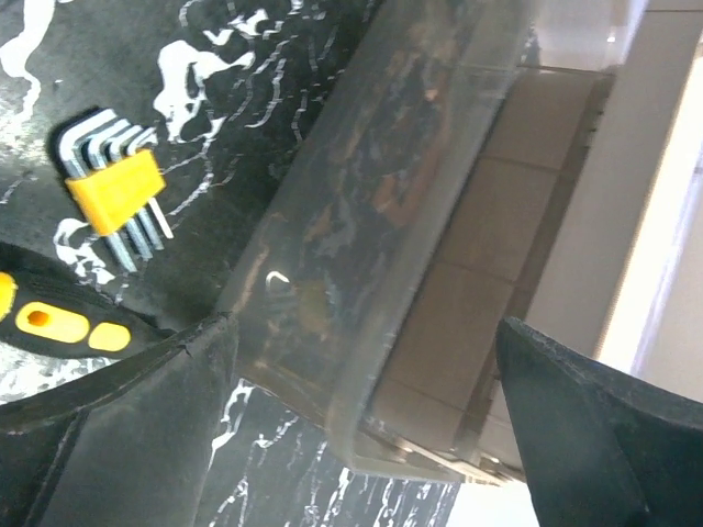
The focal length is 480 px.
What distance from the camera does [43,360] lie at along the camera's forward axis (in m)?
0.182

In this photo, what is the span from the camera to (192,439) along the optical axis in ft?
0.381

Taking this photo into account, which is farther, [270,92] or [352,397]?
[270,92]

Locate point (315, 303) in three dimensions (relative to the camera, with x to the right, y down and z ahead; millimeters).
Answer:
(-16, 18, 212)

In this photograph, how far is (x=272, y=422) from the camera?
1.040 feet

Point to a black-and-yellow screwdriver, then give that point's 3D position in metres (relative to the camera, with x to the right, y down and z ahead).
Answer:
(40, 318), at (-0.098, 0.018, 0.153)

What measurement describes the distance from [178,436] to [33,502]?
45 millimetres

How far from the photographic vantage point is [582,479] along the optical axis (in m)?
0.086

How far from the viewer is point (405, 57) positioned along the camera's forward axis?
257 millimetres

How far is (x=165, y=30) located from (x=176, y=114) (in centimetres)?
3.2

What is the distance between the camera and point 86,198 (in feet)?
0.563

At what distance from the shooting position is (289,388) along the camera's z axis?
0.202 metres

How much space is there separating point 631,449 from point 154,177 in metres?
0.185

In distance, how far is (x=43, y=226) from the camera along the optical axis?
0.558ft

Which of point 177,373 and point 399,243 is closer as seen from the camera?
point 177,373

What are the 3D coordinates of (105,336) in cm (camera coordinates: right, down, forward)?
(-8.9, 2.7, 17.5)

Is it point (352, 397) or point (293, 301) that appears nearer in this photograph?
point (352, 397)

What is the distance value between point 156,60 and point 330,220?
0.322 feet
